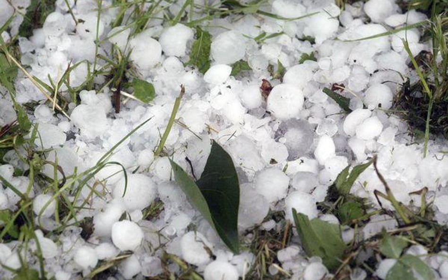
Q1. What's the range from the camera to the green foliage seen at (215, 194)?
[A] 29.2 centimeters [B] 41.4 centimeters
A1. B

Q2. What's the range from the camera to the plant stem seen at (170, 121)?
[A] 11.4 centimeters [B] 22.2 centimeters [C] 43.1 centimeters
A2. C

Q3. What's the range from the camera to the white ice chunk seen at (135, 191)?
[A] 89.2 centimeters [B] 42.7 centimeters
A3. B

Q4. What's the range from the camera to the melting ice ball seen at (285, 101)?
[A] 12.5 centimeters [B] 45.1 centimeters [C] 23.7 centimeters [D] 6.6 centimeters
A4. B

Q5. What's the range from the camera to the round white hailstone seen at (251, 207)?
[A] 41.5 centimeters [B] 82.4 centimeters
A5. A

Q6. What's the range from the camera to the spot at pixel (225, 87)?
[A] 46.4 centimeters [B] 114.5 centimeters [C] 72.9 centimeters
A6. A

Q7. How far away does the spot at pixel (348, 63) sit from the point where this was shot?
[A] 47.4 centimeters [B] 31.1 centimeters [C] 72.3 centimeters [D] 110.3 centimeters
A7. A

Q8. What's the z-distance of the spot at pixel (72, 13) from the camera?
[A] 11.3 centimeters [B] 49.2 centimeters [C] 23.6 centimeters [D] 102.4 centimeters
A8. B

